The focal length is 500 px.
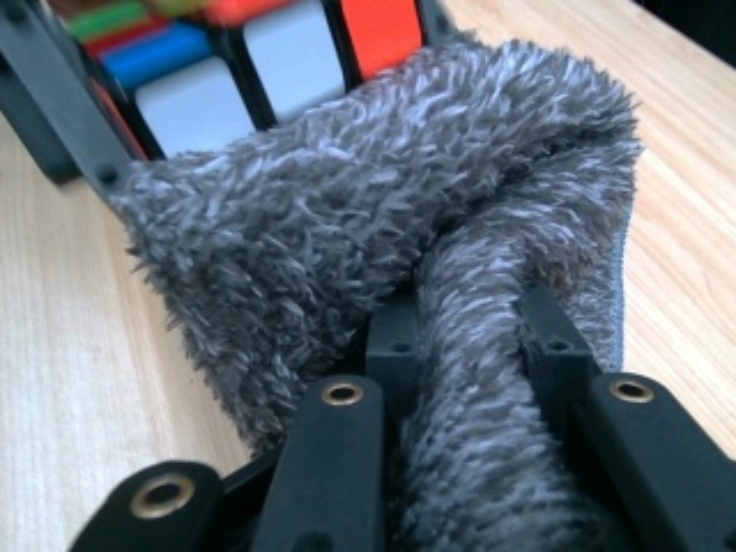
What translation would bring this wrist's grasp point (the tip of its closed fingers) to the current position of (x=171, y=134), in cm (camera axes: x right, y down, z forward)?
(-6.1, -3.7, 0.0)

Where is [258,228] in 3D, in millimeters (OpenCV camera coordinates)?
(-18, -8, 85)

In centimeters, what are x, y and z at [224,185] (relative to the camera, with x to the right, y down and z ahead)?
(-2.4, -1.5, 8.6)

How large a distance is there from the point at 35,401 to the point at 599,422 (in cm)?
18.7

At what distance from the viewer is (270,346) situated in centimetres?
9.1

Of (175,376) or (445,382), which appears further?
(175,376)

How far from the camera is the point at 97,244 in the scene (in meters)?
0.226

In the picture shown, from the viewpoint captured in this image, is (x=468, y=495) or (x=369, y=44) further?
(x=369, y=44)

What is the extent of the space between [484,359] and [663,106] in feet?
1.243

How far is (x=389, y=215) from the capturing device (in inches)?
3.48

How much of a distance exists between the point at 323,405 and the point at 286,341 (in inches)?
0.96

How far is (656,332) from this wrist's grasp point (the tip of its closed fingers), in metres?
0.166

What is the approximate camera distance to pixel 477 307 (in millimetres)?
86

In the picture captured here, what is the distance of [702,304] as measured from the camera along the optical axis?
0.240 metres

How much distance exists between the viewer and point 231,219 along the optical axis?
0.084 meters

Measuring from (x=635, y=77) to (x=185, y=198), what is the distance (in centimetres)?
42.0

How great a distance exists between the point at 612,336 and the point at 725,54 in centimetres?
157.2

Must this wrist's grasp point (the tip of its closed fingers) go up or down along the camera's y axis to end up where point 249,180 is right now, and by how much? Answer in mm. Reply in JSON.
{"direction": "up", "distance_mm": 22}

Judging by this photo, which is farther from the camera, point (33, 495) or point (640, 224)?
point (640, 224)

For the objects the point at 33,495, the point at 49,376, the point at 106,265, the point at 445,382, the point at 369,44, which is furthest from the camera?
the point at 106,265

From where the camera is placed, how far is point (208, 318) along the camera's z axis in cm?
9.0

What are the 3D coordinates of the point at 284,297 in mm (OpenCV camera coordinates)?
(-14, 4, 87)

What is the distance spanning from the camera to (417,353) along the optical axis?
7.9 centimetres

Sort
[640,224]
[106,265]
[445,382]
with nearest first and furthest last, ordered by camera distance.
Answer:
[445,382], [106,265], [640,224]

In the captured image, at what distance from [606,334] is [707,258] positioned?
191mm

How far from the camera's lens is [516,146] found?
0.304ft

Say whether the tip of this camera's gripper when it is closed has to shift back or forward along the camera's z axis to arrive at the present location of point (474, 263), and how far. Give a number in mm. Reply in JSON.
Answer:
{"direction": "back", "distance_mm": 20}
